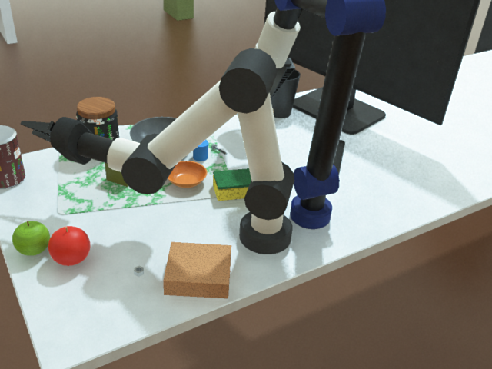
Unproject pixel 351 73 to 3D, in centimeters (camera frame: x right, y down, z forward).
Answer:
(16.8, -17.6, 86.1)

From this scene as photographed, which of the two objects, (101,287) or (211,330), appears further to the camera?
(211,330)

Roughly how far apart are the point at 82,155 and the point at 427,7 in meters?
0.788

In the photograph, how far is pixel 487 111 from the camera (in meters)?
1.515

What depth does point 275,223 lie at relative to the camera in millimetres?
973

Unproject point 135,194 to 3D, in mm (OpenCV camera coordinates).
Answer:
(-226, 20, 1110)

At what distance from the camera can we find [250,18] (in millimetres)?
4473

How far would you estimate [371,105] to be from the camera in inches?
58.35

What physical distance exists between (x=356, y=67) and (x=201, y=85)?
261.8 cm

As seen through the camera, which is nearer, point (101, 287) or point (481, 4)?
point (101, 287)

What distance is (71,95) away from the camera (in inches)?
125.62

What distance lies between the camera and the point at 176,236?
1.016 m

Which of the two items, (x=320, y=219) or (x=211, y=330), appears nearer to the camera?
(x=320, y=219)

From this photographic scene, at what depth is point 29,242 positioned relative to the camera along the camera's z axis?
918mm

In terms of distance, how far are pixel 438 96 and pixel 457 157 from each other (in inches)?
6.63

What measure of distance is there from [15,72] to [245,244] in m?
2.918

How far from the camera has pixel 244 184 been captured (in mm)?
1100
